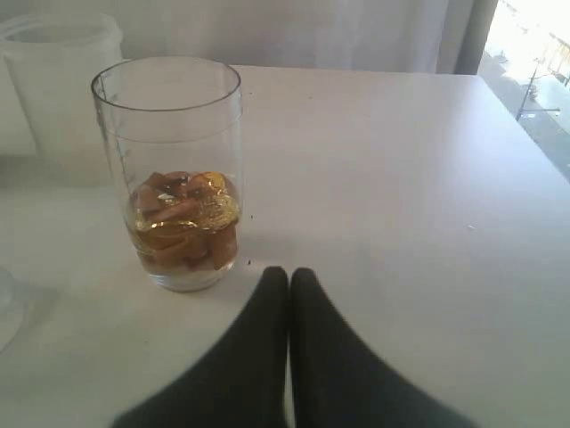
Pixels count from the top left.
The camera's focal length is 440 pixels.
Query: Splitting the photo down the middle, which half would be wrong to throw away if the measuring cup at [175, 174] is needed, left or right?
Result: left
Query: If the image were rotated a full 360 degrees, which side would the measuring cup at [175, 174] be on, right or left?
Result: left
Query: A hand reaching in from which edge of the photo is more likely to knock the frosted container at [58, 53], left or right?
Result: left
